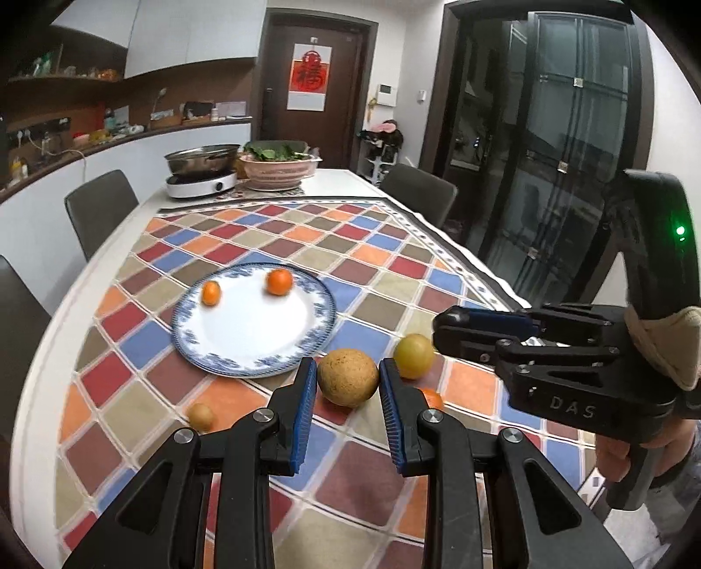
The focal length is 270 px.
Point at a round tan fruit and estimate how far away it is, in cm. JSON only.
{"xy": [348, 385], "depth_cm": 10.5}
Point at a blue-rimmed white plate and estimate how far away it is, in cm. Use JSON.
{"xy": [246, 337], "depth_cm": 30.5}
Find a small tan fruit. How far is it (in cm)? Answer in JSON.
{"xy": [202, 415], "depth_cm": 19.9}
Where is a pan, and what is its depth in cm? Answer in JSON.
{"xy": [202, 161], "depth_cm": 63.6}
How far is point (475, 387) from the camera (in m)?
0.29
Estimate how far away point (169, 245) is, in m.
0.47
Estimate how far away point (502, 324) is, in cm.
15.7
